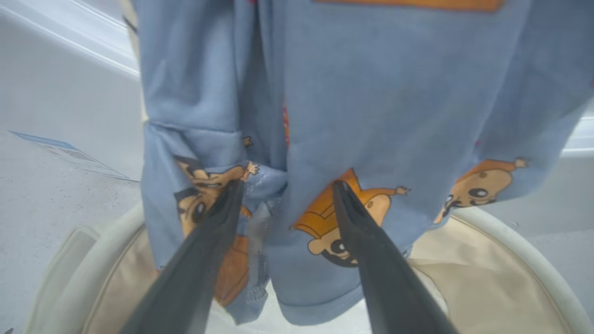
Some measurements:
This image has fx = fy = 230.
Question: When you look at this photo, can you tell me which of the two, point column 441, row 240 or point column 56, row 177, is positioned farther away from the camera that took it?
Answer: Point column 56, row 177.

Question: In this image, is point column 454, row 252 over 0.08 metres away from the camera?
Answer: Yes.

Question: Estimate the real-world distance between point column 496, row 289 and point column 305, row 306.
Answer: Approximately 0.127 metres.

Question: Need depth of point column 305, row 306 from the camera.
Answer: Approximately 0.131 metres.

